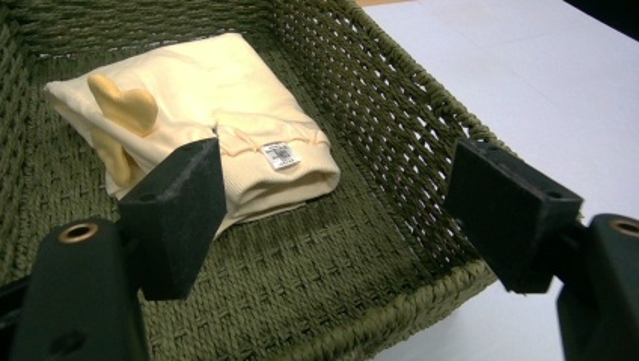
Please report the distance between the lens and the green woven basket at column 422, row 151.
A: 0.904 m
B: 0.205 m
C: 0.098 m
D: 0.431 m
B: 0.205 m
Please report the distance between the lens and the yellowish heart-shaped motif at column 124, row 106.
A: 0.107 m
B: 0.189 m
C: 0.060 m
B: 0.189 m
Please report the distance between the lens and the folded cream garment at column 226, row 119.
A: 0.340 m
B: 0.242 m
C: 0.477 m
B: 0.242 m
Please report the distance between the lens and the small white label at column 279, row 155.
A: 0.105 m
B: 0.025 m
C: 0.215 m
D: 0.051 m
C: 0.215 m
